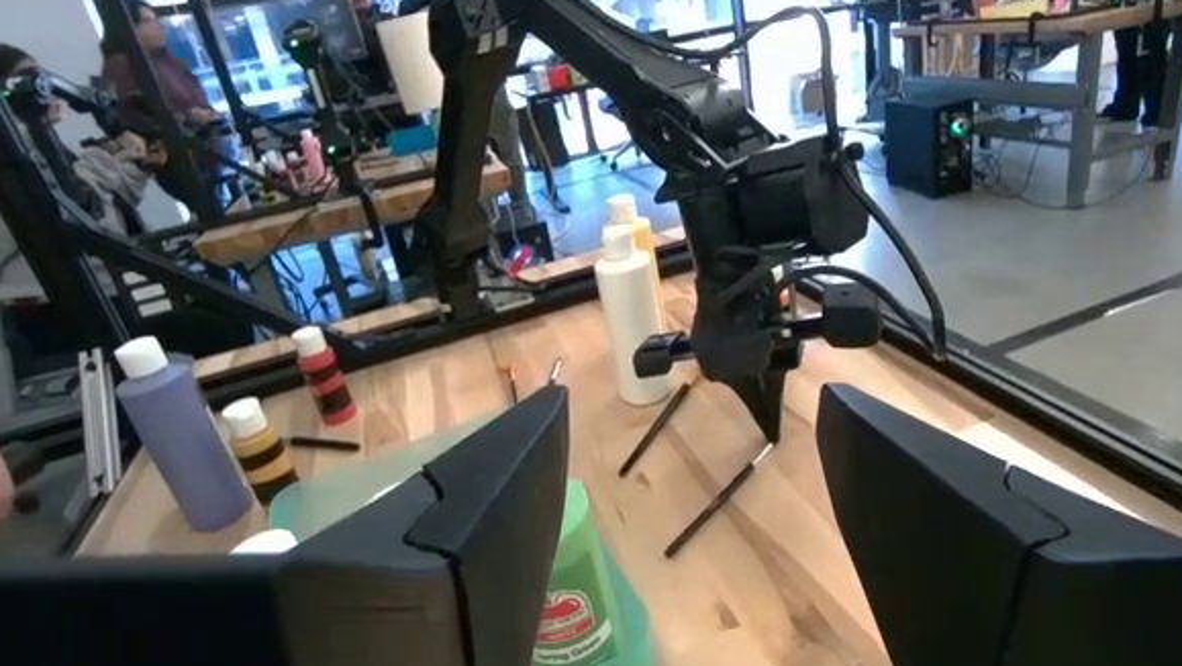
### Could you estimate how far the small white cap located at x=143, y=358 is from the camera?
49.7 cm.

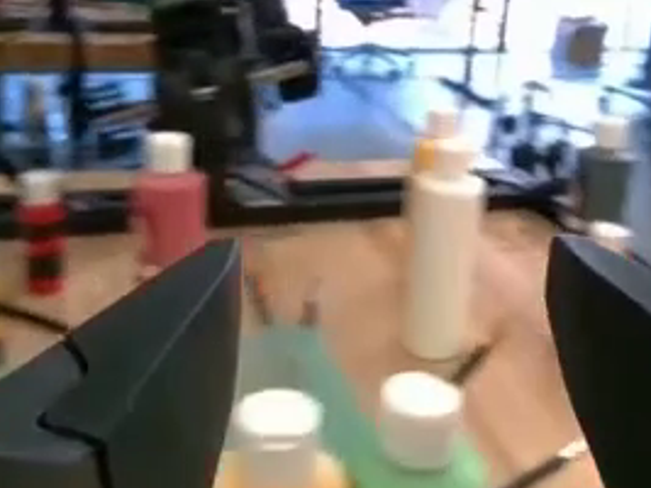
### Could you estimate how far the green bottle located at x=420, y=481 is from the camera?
26.4 cm.

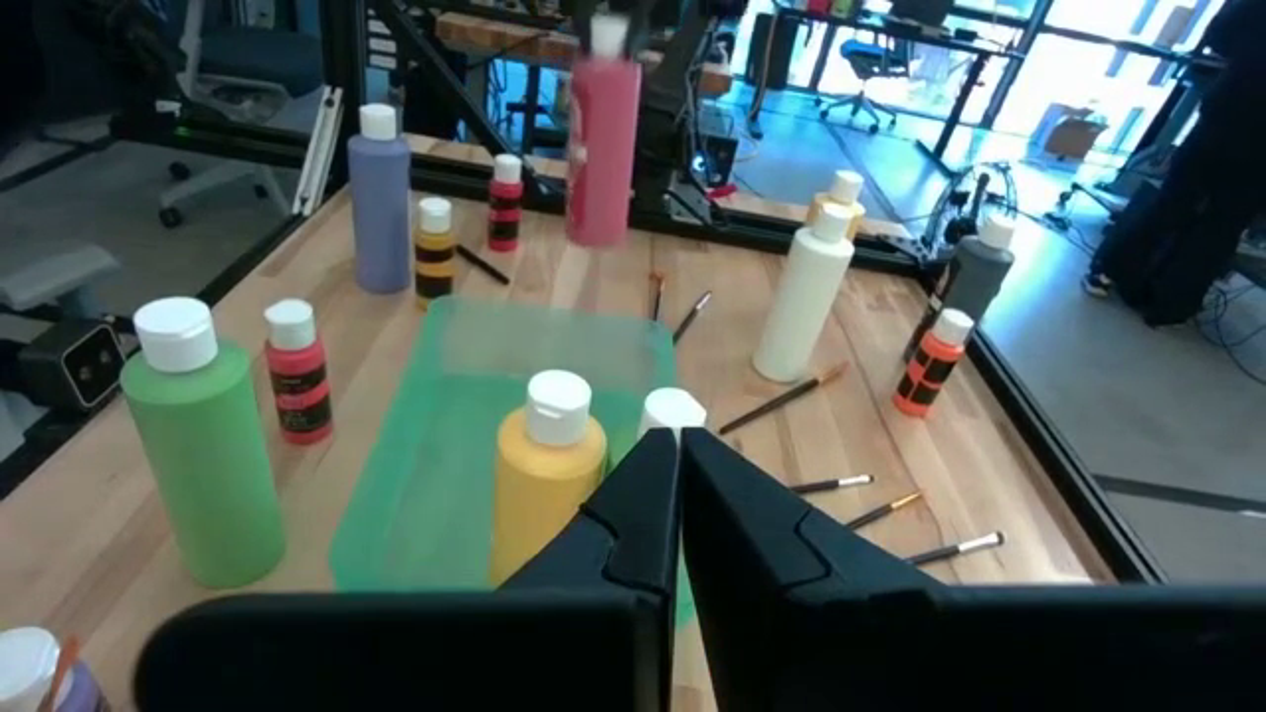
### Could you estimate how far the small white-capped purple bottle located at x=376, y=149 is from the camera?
52.2 cm.

